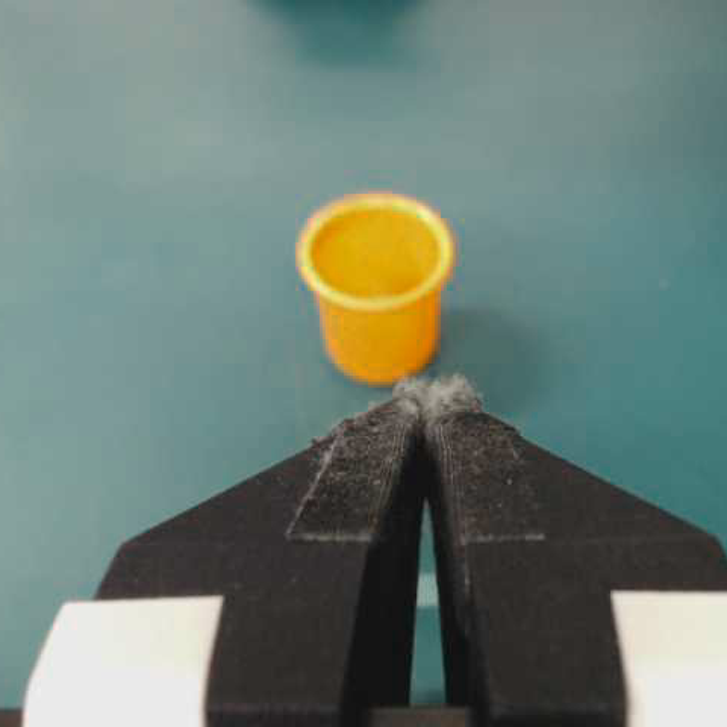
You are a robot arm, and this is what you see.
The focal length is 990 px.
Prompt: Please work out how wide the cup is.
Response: Approximately 2.2 inches

